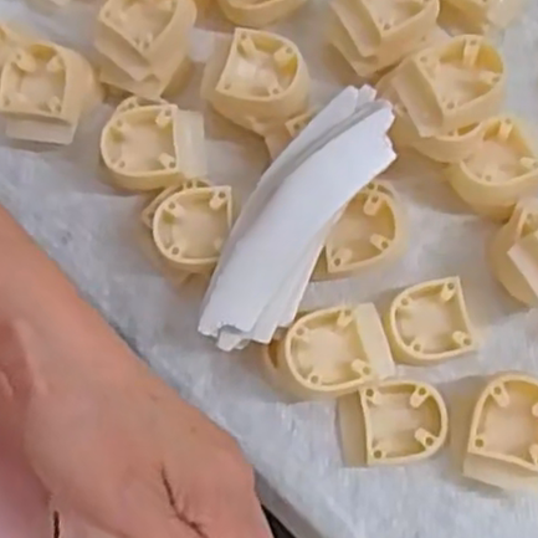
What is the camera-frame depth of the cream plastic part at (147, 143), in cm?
50.9
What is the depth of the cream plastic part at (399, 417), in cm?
46.9
